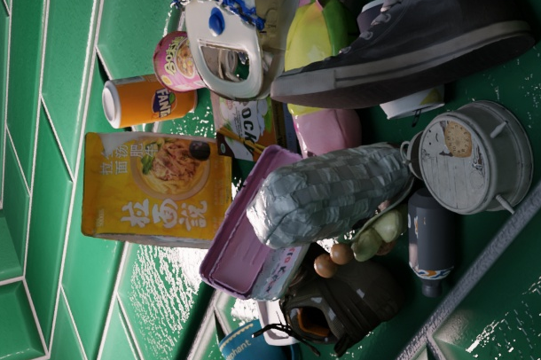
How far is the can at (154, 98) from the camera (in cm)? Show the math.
Edge pixels: (103, 107), (196, 93)
Actual span: about 15.6 cm
Span in pixels = sqrt((196 - 103)^2 + (107 - 93)^2) = 94 px
Focal length: about 810 px
Depth = focal length * actual span / span in pixels = 810 * 15.6 / 94 = 134.4 cm
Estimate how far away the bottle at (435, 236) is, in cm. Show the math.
Edge pixels: (426, 189), (426, 296)
Actual span: about 10.9 cm
Span in pixels = 296 - 189 = 107 px
Depth = focal length * actual span / span in pixels = 810 * 10.9 / 107 = 82.5 cm
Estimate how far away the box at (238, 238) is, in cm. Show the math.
Edge pixels: (300, 155), (231, 295)
Actual span: about 18.9 cm
Span in pixels = sqrt((300 - 231)^2 + (295 - 155)^2) = 156 px
Depth = focal length * actual span / span in pixels = 810 * 18.9 / 156 = 98.1 cm
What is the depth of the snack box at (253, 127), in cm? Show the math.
Edge pixels: (214, 127), (285, 127)
Actual span: about 10.1 cm
Span in pixels = 285 - 214 = 71 px
Depth = focal length * actual span / span in pixels = 810 * 10.1 / 71 = 115.2 cm
